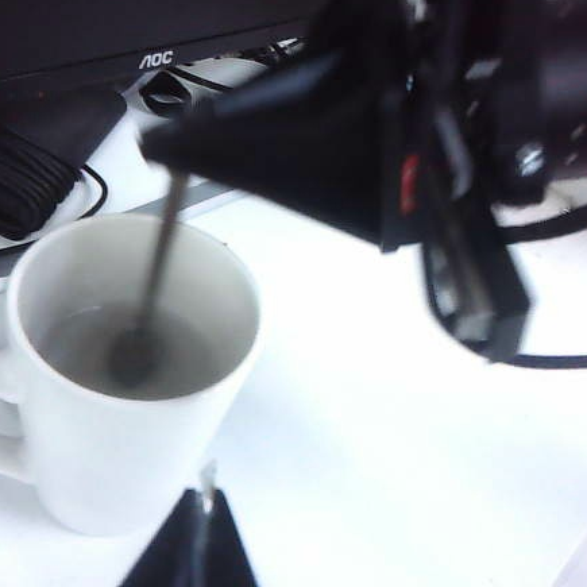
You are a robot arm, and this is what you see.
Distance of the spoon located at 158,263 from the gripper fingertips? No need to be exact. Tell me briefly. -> 6 inches away.
